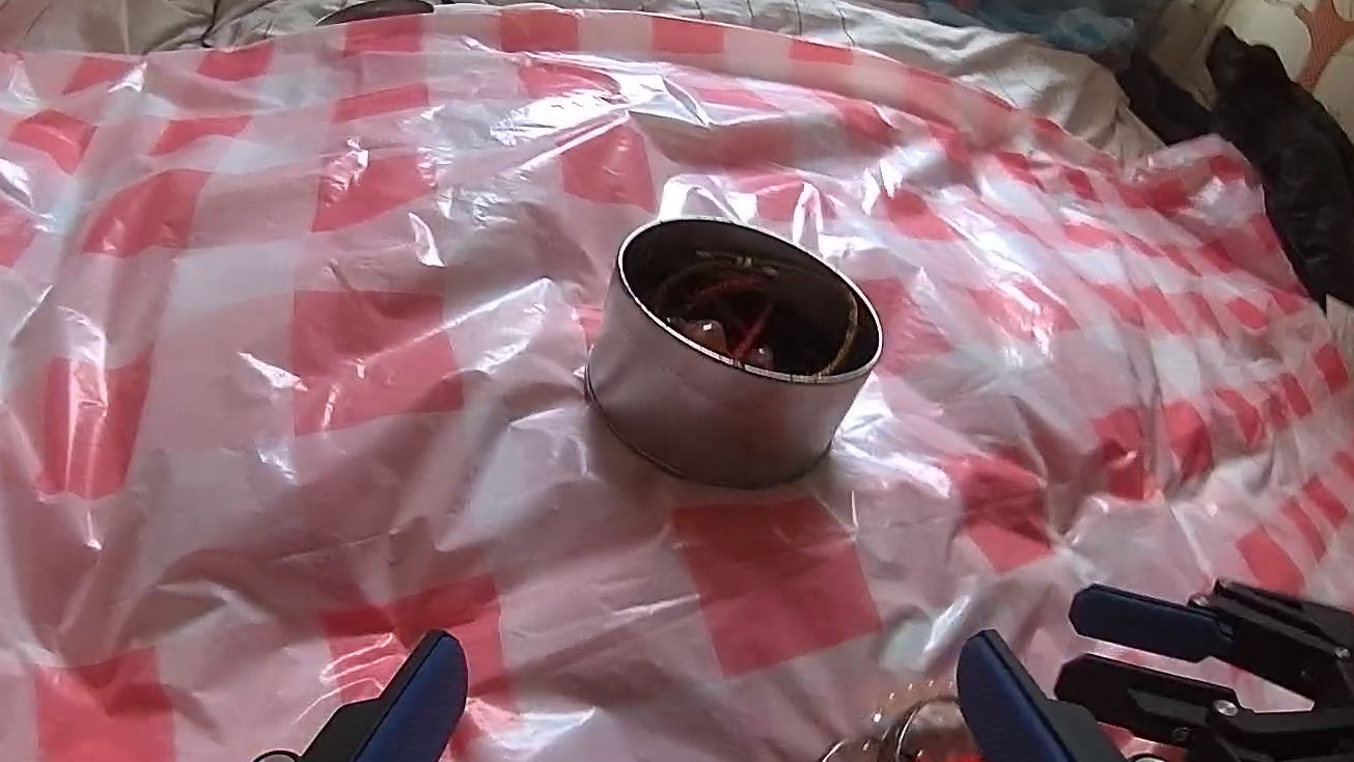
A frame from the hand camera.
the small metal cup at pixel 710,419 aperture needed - 9 cm
